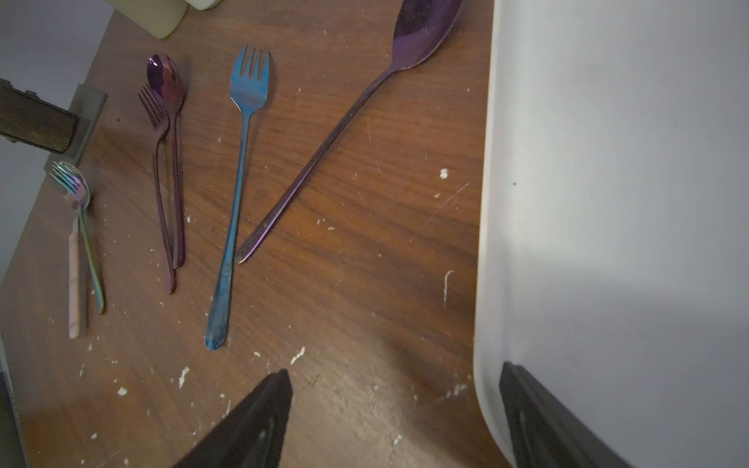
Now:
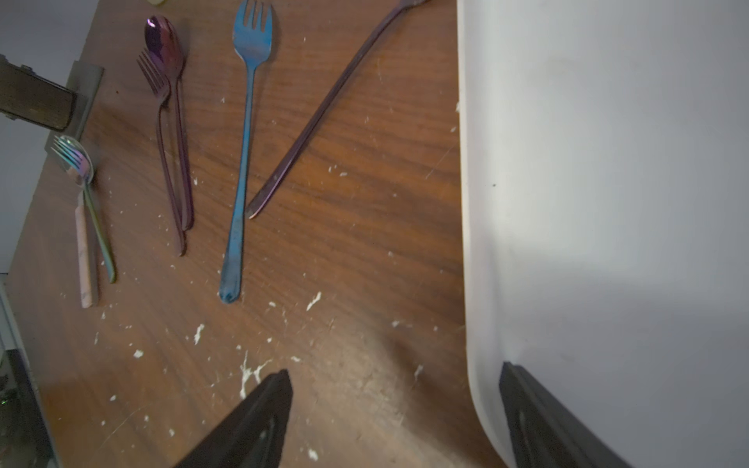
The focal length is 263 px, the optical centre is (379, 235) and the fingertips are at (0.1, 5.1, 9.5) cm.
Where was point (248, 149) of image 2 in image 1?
[240, 193]
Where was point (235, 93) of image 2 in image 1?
[231, 134]
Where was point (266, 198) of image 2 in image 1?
[256, 244]
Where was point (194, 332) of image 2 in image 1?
[179, 375]
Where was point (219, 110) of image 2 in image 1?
[214, 150]
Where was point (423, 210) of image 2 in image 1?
[406, 273]
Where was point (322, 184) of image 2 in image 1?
[310, 236]
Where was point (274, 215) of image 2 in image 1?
[263, 262]
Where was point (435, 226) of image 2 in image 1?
[418, 290]
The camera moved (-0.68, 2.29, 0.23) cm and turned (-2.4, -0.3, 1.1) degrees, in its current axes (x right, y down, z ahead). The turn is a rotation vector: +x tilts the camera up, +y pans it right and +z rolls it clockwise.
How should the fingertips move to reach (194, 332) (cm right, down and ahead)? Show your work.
Same point in image 1: (179, 375)
Lens distortion: small, but non-square pixels can throw off triangulation
Estimated depth ≈ 19.5 cm
Right of the camera ≈ -13.9 cm
Down from the camera ≈ 6.8 cm
Offset = (right, down, depth) − fingertips = (-13.9, 6.8, 19.5) − (0.1, 5.1, 9.5) = (-14.0, 1.7, 10.0) cm
Is that point where the fingertips would close? no
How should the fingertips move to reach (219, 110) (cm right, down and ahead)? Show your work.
Same point in image 1: (214, 150)
Lens distortion: small, but non-square pixels can throw off triangulation
Estimated depth ≈ 22.4 cm
Right of the camera ≈ -13.8 cm
Down from the camera ≈ -9.9 cm
Offset = (right, down, depth) − fingertips = (-13.8, -9.9, 22.4) − (0.1, 5.1, 9.5) = (-13.9, -15.0, 12.9) cm
Is that point where the fingertips would close? no
